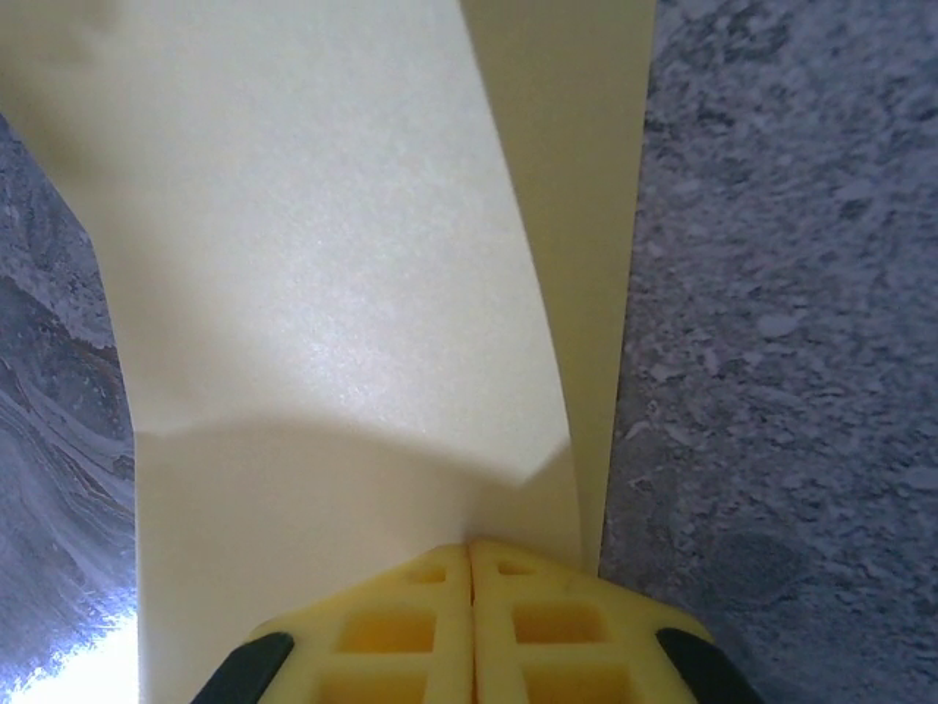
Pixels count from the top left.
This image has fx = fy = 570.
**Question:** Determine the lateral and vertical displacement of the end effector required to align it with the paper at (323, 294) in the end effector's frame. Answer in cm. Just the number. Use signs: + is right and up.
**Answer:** (-2.3, 4.3)

